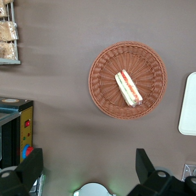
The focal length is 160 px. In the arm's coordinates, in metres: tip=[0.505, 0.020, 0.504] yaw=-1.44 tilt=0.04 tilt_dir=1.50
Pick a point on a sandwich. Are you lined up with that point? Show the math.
Sandwich: at (128, 88)
Where the gripper would land: (103, 94)
Offset right in the picture ≈ 0.090 m
Offset up in the picture ≈ 0.030 m
Picture right, in the arm's axes = (cos(yaw), sin(yaw)) = (cos(-1.44), sin(-1.44)) = (0.130, -0.991)
Picture up, in the arm's axes = (-sin(yaw), cos(yaw)) = (0.991, 0.130)
Move = offset right × picture right + offset up × picture up = 0.090 × (0.130, -0.991) + 0.030 × (0.991, 0.130) = (0.041, -0.085) m
Goal = tip + move = (0.505, 0.020) + (0.041, -0.085) = (0.546, -0.065) m
Length of the move = √(0.041² + (-0.085)²) = 0.094 m
Lined up (within 0.02 m)? 0.094 ≥ 0.02, so no
